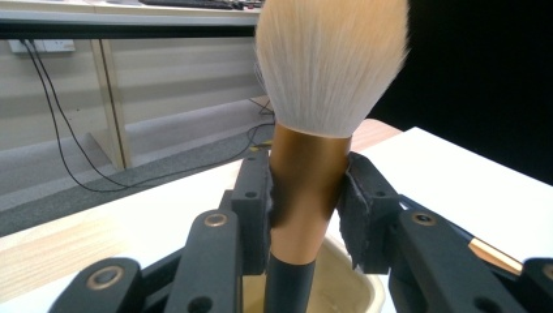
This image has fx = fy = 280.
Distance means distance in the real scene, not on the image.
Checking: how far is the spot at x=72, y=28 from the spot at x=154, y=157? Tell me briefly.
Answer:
Estimated: 0.90 m.
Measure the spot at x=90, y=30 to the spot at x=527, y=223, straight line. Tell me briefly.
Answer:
Best guess: 0.97 m.
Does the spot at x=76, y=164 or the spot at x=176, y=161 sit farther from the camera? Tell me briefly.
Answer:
The spot at x=176, y=161 lies farther out.
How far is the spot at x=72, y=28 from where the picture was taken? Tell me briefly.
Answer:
Roughly 0.69 m.
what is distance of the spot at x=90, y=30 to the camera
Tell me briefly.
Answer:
Its depth is about 0.72 m.
